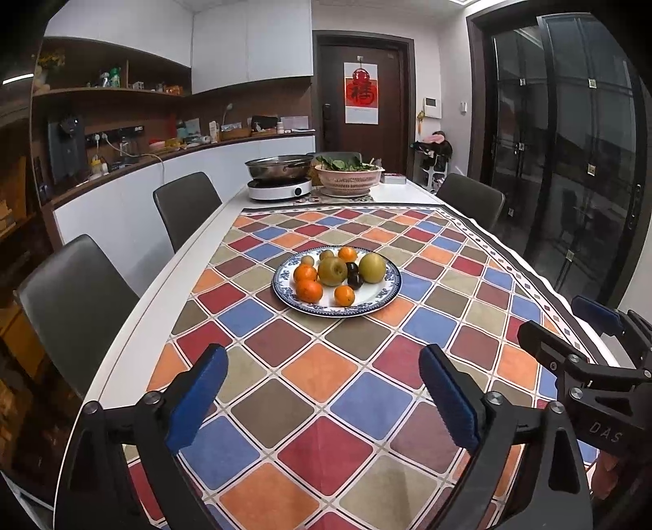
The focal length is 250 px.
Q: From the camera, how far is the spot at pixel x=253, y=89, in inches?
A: 65.5 inches
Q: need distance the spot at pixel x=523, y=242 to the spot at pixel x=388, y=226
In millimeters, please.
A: 1368 millimeters
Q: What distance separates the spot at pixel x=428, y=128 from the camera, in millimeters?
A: 1966 millimeters
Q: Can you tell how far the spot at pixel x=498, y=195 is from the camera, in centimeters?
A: 67.0 centimeters
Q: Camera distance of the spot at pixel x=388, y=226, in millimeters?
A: 644 millimeters
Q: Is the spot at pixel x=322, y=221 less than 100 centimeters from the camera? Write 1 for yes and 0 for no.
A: 1
